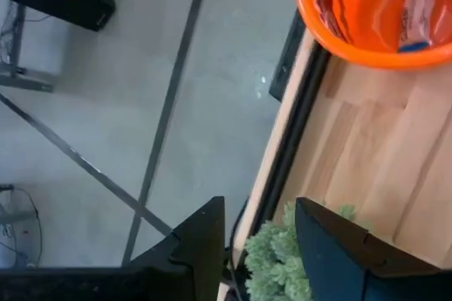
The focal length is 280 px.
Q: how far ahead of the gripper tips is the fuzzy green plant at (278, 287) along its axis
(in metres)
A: approximately 0.092 metres
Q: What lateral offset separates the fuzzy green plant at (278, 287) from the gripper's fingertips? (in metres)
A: right 0.026 metres
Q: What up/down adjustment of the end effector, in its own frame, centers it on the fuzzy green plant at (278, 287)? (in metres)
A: down 0.129 metres
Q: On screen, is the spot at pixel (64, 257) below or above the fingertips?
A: below
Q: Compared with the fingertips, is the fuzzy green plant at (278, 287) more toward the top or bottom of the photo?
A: bottom
